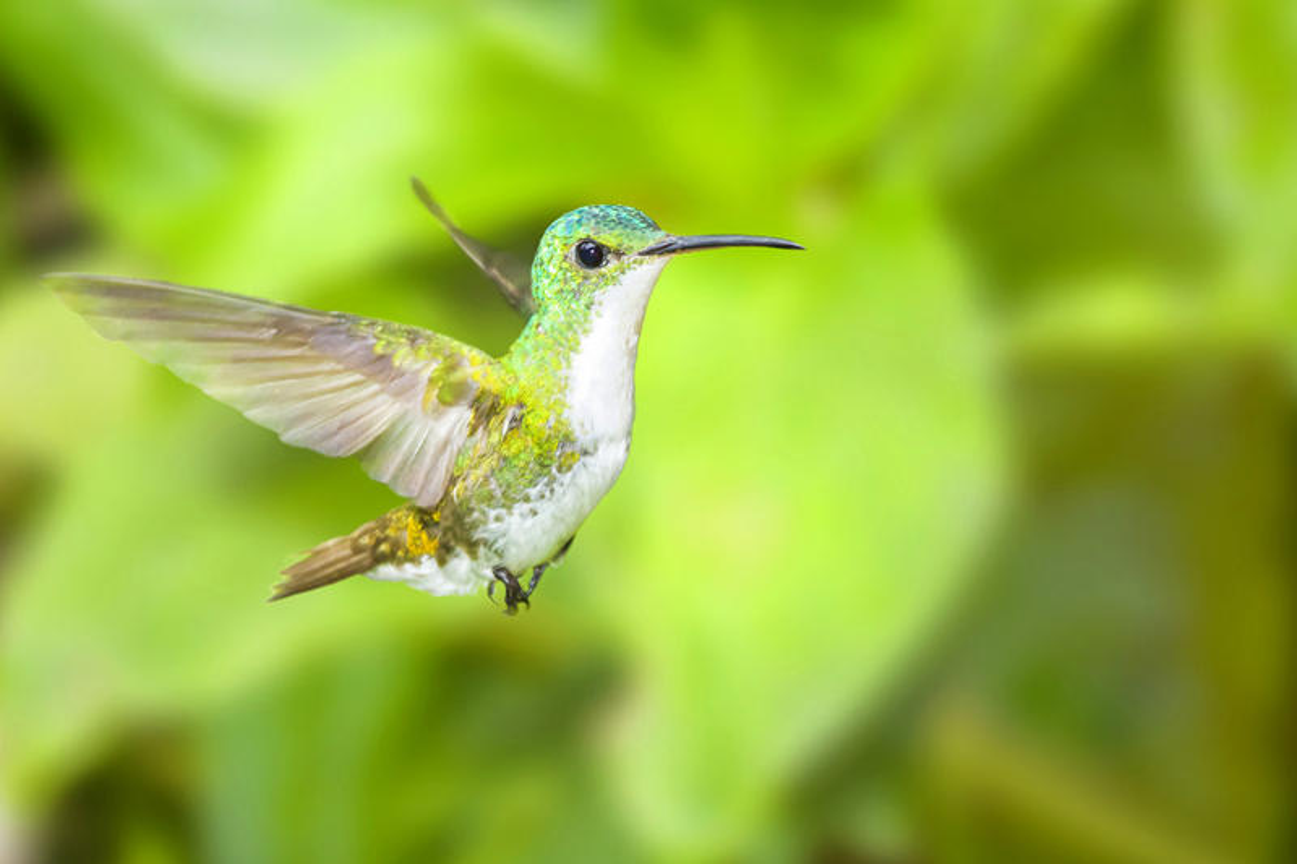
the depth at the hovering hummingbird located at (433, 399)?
Around 10.5 inches.

